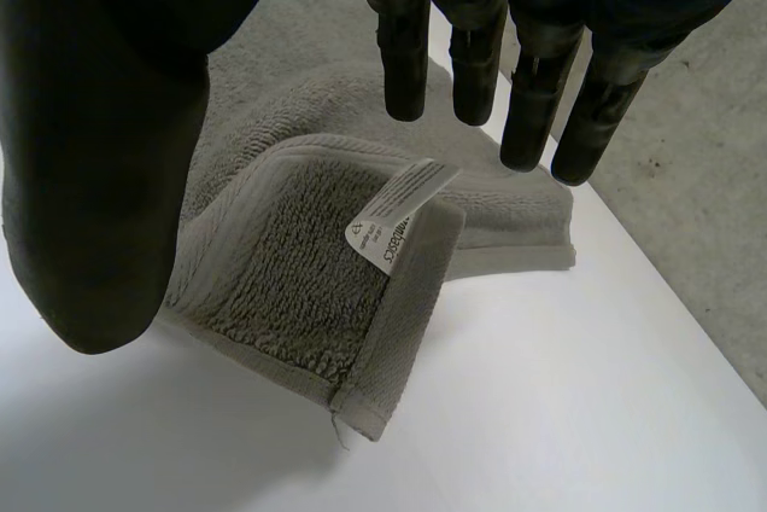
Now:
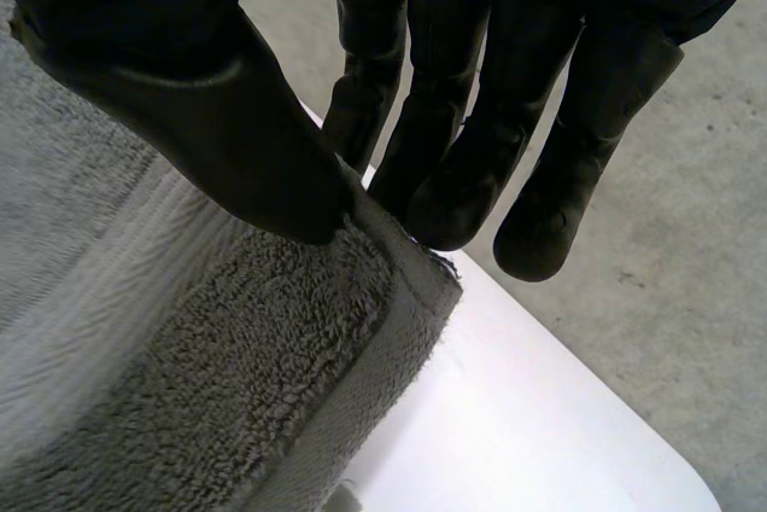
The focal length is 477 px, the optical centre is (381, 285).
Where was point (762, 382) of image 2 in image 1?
out of view
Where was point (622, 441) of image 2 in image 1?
[754, 428]
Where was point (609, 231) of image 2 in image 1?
out of view
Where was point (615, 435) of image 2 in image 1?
[748, 421]
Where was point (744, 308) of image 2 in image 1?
out of view
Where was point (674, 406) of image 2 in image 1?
out of view
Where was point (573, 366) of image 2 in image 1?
[714, 354]
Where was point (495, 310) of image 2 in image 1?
[651, 289]
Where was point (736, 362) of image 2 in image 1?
out of view
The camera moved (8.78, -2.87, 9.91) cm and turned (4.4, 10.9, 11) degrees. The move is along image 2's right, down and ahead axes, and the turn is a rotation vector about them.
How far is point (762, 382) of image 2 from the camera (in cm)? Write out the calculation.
Same point in image 1: out of view, so can't triangulate
Depth by eye: about 49.1 cm
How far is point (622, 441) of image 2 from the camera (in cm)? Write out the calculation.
Same point in image 1: (754, 428)
Lens distortion: small
Corrected for the turn = (754, 428) rotated by (-4.4, -10.9, -11) degrees = (652, 390)
Disparity in y = 390 - 441 = -51 px
Pixels from centre = 390 - 285 = 105 px
Depth = (focal length * move down - pixels from centre * move ahead) / disparity = (477 * (-2.87) - 105 * 9.91) / (-51) = (-1368.99 - 1040.55) / (-51) = -2409.54 / (-51) = 47.2 cm
